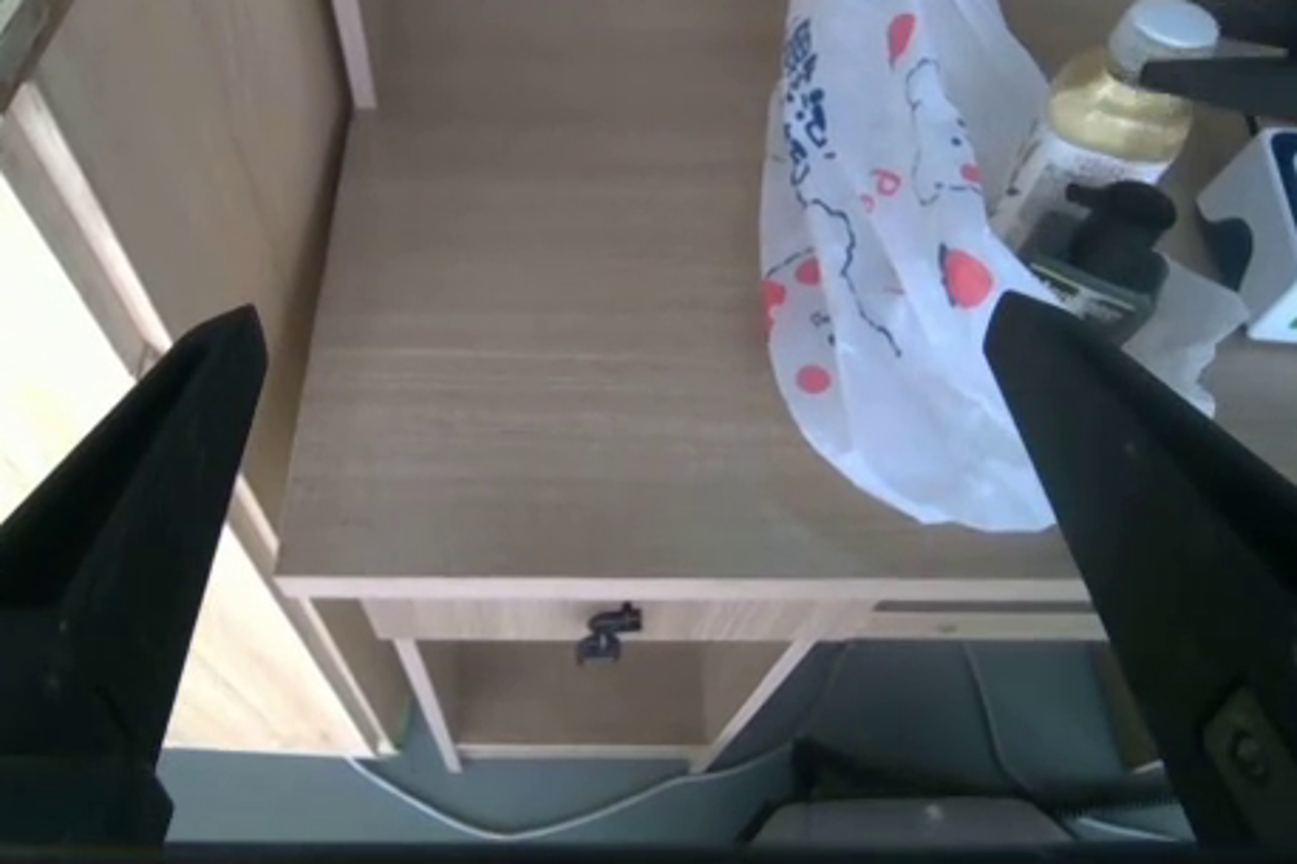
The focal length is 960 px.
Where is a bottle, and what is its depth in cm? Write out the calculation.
Location: (1111, 128)
Edges: (1050, 100), (1173, 157)
Apparent span = √((1173 − 1050)² + (157 − 100)²) = 136 px
Real span ≈ 6.0 cm
Depth = focal length × real span ÷ apparent span = 960 × 6.0 ÷ 136 = 42.4 cm
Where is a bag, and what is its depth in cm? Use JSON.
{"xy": [910, 94], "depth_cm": 44.6}
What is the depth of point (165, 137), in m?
0.384
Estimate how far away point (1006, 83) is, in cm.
56.9
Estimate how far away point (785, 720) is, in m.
1.118
